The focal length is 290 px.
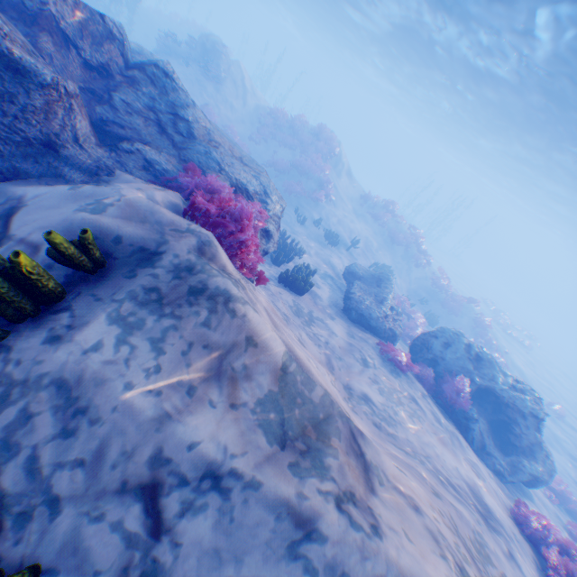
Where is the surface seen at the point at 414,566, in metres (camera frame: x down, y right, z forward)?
(2.41, 1.09, 2.50)

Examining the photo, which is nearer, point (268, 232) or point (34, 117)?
point (34, 117)

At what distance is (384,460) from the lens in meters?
3.70

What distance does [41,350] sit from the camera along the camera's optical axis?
8.77 feet

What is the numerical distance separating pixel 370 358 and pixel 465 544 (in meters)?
5.09

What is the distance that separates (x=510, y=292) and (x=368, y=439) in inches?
3149

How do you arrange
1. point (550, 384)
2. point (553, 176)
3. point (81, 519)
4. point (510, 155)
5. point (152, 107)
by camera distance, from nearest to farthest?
point (81, 519), point (152, 107), point (550, 384), point (553, 176), point (510, 155)

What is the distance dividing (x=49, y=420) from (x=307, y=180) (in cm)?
2084

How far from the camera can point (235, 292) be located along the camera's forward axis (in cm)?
341

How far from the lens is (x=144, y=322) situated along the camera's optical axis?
294cm

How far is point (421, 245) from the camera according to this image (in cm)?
2347

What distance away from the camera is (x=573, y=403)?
2378 cm

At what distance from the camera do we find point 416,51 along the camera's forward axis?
76.8 feet

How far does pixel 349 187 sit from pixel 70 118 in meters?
22.0

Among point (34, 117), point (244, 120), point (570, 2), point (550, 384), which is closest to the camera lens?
point (34, 117)

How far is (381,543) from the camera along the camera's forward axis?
8.25ft

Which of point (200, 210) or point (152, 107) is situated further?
point (152, 107)

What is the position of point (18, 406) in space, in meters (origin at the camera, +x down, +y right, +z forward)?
(1.03, -2.37, 2.53)

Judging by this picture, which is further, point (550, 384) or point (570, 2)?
point (550, 384)

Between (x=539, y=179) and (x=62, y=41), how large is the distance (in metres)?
40.3

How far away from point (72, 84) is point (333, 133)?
21929 mm

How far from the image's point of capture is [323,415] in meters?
3.47

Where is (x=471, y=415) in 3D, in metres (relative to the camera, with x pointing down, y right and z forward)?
(4.05, 5.84, 9.23)
